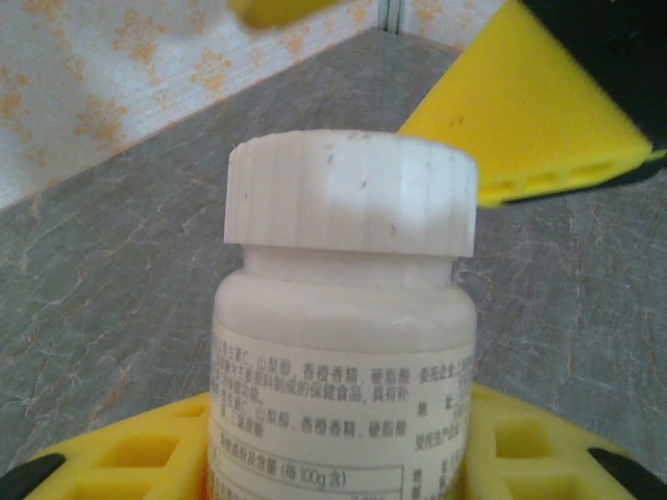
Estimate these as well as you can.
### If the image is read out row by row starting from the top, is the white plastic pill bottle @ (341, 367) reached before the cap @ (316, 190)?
No

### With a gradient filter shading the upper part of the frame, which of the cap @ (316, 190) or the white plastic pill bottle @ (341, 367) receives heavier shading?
The cap

